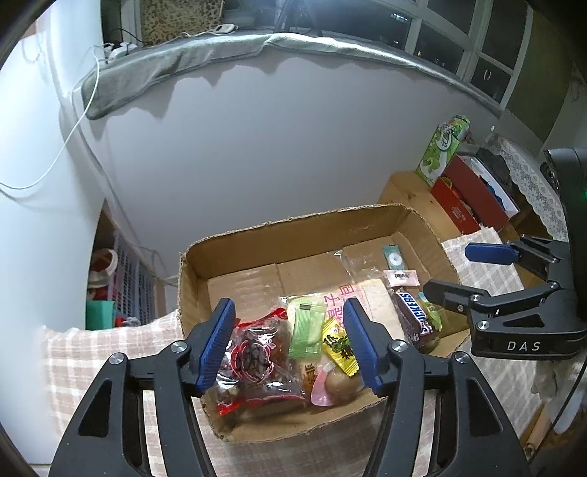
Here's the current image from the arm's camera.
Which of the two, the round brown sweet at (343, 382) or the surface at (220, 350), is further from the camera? the round brown sweet at (343, 382)
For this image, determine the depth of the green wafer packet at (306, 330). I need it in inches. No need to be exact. approximately 6 inches
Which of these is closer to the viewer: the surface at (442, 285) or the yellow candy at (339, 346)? the surface at (442, 285)
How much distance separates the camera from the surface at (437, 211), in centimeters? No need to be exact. approximately 69 centimeters
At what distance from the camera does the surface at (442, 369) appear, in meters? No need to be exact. approximately 0.06 meters
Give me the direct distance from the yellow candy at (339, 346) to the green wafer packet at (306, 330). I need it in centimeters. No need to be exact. approximately 3 centimeters
